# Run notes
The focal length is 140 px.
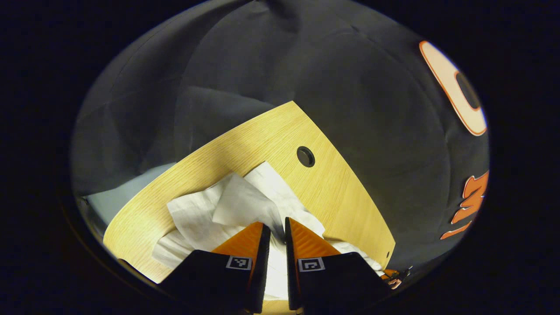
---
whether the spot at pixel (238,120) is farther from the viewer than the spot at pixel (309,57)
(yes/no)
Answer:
Yes.
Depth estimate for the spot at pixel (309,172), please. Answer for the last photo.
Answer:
Around 0.314 meters.
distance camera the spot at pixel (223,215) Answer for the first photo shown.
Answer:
0.158 meters.
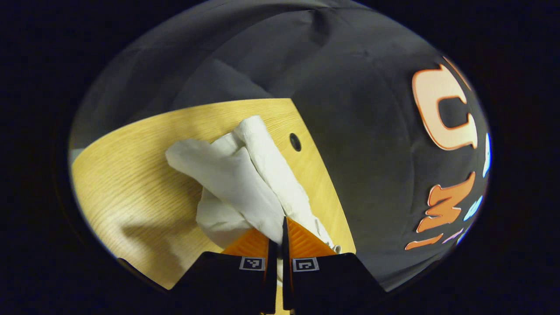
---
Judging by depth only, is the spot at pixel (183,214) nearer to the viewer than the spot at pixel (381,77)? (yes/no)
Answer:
Yes.
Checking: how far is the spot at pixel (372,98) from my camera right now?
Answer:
It's 0.246 meters away.
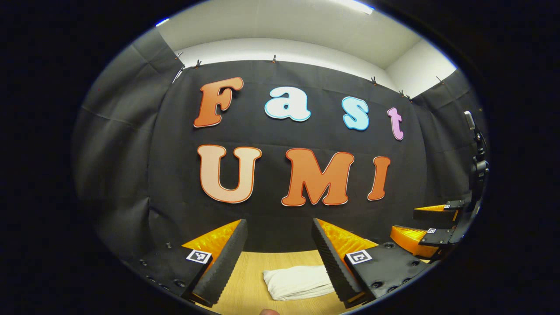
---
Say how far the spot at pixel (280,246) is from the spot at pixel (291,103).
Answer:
0.826 meters
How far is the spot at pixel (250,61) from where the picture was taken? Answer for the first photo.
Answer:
I'd say 0.272 meters.
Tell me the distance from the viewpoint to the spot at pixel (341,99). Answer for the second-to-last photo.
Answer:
Approximately 0.295 meters.
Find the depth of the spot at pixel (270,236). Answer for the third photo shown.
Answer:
About 0.614 meters.
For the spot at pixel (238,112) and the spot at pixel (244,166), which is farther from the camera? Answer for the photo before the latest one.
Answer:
Looks like the spot at pixel (238,112).
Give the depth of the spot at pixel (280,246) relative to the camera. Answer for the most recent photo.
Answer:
Around 0.619 meters.
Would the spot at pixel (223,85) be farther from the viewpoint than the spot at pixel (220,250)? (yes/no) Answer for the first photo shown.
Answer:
Yes.
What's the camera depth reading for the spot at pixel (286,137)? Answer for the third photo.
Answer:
Approximately 0.619 meters.
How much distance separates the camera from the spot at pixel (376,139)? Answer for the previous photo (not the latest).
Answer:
0.295 meters.
